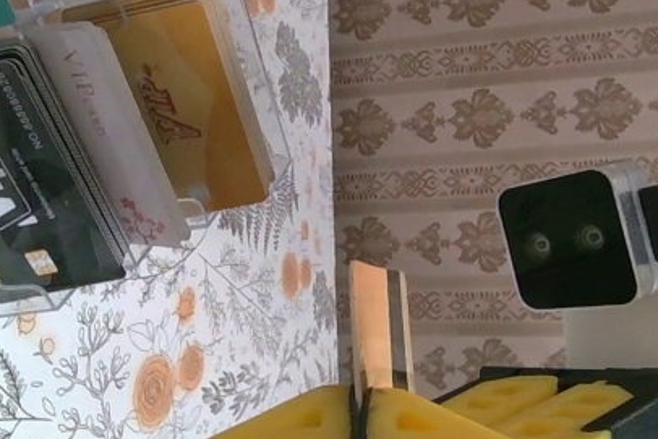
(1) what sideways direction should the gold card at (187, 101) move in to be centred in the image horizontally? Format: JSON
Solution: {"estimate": "right"}
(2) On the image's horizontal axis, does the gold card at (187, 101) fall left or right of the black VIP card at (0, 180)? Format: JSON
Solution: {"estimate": "right"}
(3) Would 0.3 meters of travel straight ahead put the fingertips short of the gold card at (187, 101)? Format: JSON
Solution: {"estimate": false}
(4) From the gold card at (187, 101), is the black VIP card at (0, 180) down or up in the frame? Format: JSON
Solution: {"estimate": "down"}
